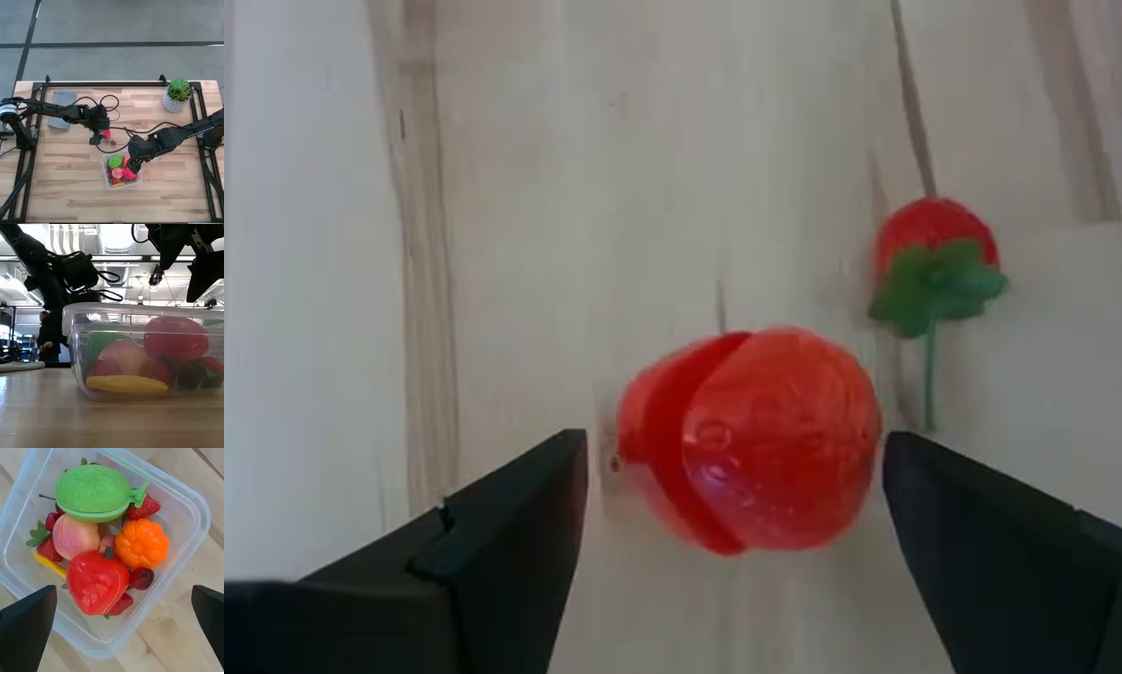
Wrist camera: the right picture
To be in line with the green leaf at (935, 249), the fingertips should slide 43 millimeters to the right.
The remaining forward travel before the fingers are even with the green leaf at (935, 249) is 32 millimeters.
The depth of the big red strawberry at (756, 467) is 98 millimeters.
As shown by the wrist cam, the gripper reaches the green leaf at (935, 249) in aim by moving up.
